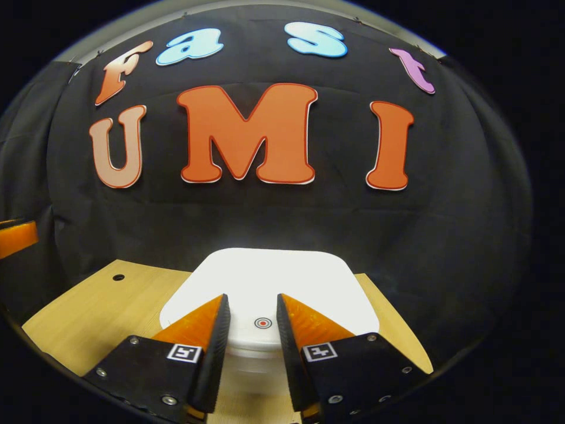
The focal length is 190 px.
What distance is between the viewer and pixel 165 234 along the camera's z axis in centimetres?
53.0

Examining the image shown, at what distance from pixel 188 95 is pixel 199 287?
48.7 cm

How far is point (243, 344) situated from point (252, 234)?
43.1 centimetres

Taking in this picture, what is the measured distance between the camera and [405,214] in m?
0.529

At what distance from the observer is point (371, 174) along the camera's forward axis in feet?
1.530

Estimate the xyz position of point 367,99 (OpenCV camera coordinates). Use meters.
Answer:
(0.239, -0.327, 0.370)

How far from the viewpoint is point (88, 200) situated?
45.7cm

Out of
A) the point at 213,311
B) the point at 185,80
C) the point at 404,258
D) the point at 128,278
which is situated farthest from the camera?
the point at 404,258

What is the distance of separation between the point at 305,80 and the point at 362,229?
495mm

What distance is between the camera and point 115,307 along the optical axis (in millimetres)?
320

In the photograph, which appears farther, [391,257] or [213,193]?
[391,257]

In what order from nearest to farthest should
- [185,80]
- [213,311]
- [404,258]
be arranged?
[213,311]
[185,80]
[404,258]

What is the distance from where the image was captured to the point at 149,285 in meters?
0.478

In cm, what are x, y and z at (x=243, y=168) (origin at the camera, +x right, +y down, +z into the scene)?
(-9.2, -12.1, 44.3)

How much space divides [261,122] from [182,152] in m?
0.223

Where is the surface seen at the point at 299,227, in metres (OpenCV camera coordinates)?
(0.048, 0.049, 0.528)

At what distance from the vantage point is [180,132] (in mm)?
393

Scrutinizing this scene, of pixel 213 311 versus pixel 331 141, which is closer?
pixel 213 311

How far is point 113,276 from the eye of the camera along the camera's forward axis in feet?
1.515

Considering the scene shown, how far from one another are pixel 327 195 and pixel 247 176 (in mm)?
214

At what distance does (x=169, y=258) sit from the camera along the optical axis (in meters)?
0.574

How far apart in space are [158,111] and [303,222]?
544 millimetres
